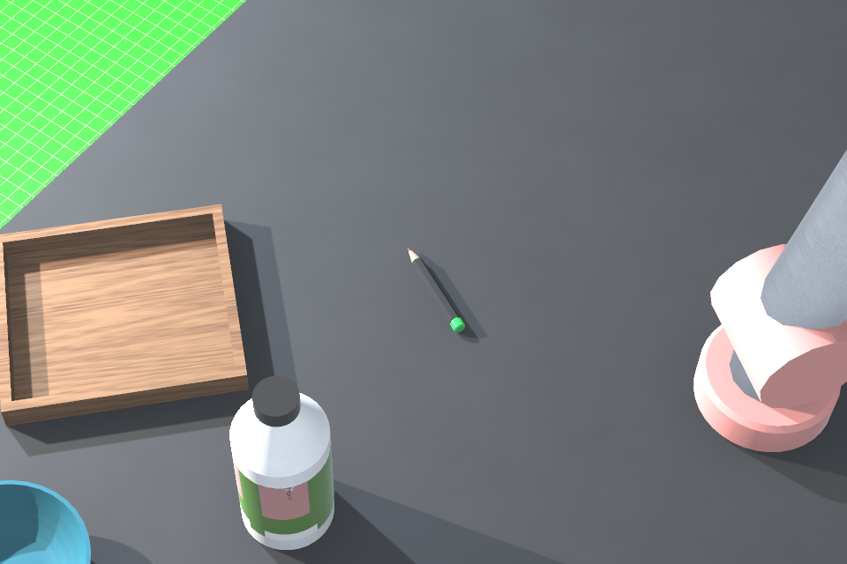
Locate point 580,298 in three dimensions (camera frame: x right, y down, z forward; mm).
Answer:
(121, 13, 1268)

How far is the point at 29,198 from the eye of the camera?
241.0 centimetres

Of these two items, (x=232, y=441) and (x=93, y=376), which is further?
(x=93, y=376)

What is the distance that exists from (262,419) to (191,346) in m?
0.21

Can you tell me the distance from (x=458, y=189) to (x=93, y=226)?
291 mm

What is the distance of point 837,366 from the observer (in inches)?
44.22

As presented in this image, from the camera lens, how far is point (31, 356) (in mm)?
1225

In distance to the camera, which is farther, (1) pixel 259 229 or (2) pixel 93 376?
(1) pixel 259 229

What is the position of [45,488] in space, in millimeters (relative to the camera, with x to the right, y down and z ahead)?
(-260, 142, 1131)

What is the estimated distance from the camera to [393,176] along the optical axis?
1333mm

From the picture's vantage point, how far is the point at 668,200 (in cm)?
132.4

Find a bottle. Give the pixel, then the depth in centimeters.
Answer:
(283, 465), 105.1 centimeters

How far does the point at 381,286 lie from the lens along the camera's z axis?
1271mm

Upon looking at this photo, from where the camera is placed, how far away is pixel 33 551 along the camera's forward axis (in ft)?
3.72

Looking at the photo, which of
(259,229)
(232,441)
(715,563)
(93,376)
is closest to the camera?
(232,441)

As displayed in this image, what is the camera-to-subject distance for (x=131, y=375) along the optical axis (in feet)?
3.99

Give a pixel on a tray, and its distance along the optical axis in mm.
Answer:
[117,315], 1247 mm

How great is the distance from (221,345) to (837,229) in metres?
0.47

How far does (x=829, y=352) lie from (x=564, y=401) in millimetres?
207
